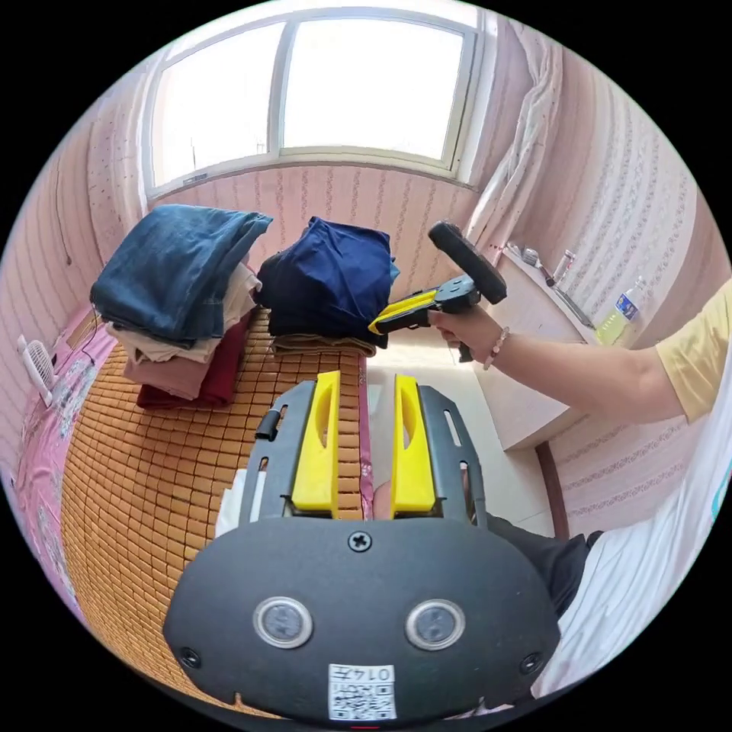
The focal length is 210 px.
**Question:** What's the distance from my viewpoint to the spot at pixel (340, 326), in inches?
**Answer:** 15.5 in

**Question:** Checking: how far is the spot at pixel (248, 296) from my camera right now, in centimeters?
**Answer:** 30.8 cm

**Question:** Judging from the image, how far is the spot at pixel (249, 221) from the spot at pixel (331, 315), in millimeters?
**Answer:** 217 mm

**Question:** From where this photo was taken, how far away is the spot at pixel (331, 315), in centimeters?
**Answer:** 37.3 cm

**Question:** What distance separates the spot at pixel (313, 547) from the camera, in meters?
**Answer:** 0.043 m

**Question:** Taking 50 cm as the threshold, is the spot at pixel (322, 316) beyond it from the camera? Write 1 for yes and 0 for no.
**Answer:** 0

